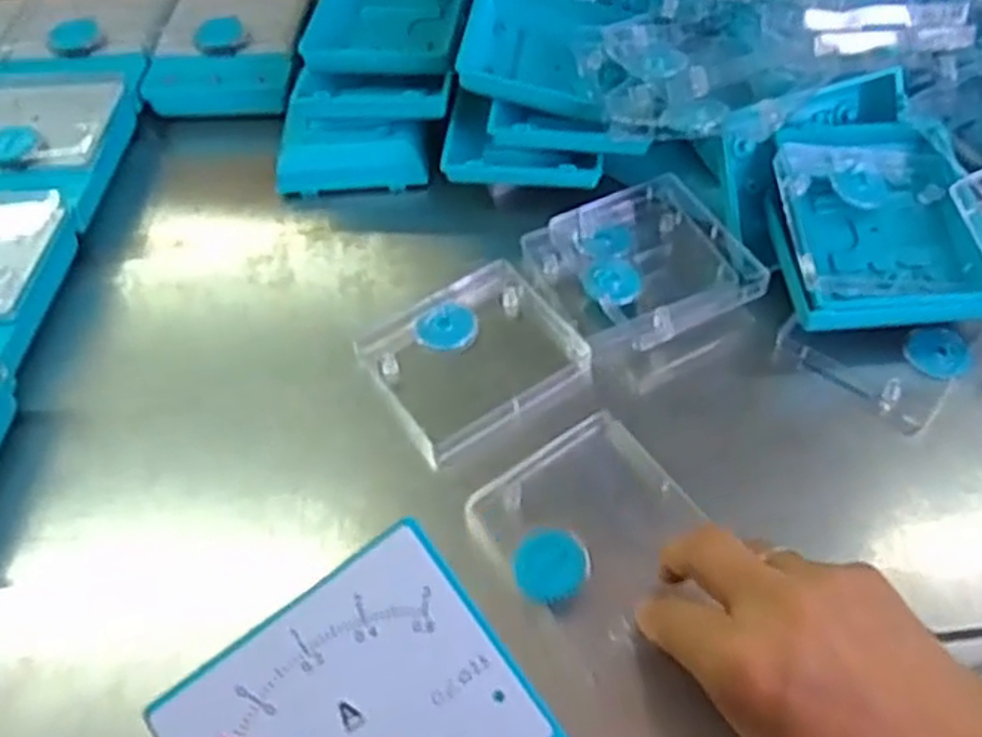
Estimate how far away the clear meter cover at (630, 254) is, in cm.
49.0
